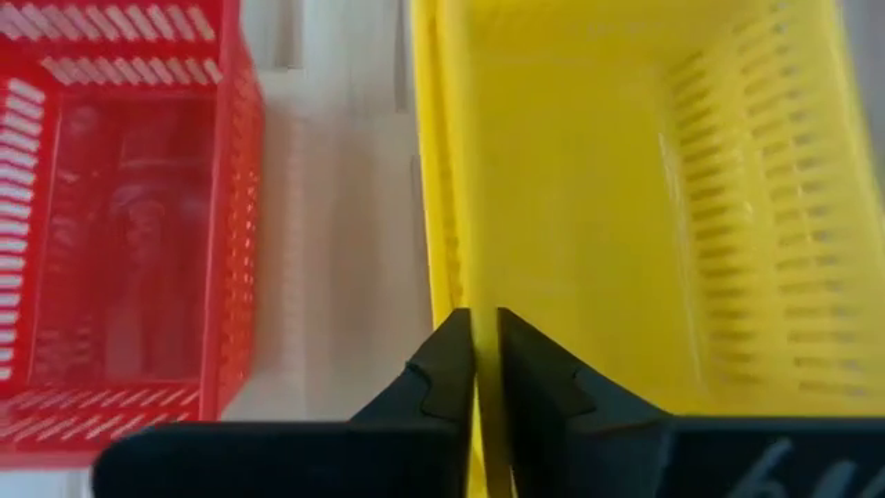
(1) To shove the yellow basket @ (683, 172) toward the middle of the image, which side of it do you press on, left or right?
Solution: right
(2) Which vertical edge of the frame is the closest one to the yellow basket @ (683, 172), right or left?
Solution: right
